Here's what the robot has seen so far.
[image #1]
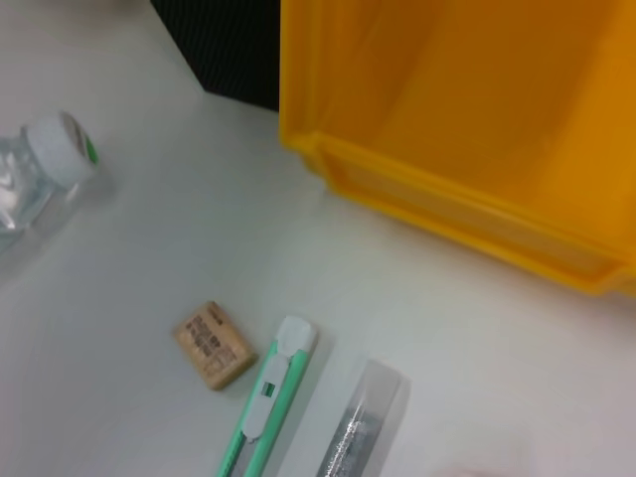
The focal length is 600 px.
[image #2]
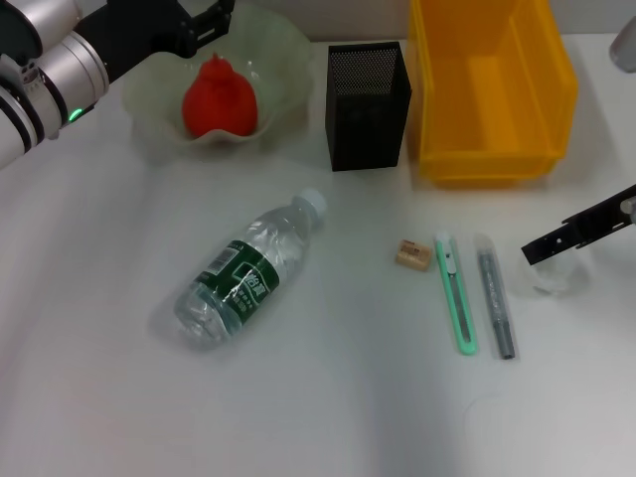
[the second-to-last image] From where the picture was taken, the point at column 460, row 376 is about 23.6 centimetres away.
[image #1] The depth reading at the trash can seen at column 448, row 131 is 27.2 centimetres.
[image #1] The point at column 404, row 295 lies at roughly 25.1 centimetres from the camera.
